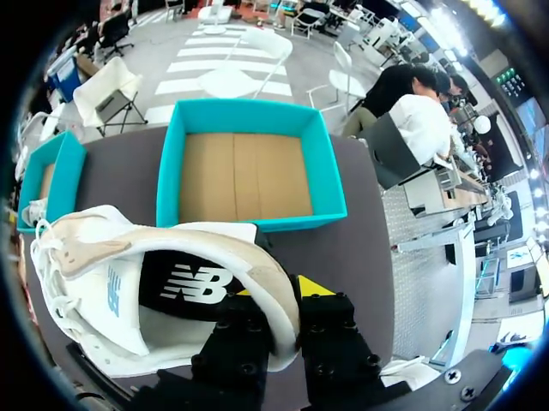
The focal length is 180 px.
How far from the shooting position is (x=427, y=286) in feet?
5.766

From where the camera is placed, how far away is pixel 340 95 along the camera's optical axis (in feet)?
6.560

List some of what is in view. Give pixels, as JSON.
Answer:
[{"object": "shoe", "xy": [103, 282]}]

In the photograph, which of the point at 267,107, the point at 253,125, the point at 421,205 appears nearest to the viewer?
the point at 267,107

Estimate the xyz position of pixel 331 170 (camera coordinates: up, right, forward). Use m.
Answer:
(0.094, 0.106, 0.412)

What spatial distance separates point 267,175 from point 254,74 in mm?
1906

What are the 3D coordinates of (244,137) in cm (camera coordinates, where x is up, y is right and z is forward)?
(21.4, -12.2, 48.8)

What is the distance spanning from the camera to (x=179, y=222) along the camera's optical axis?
380 mm

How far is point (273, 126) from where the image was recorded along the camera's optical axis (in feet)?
1.585

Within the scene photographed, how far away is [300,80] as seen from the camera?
1.834 meters

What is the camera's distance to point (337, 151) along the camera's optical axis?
0.611m

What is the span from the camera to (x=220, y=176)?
441 millimetres

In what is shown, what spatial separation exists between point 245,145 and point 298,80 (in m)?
1.976

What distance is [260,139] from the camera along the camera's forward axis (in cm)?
50.3

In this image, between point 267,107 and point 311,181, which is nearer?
point 267,107

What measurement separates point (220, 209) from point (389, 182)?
1.070 meters

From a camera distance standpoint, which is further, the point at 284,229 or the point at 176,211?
the point at 284,229

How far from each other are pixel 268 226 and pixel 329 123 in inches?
70.91
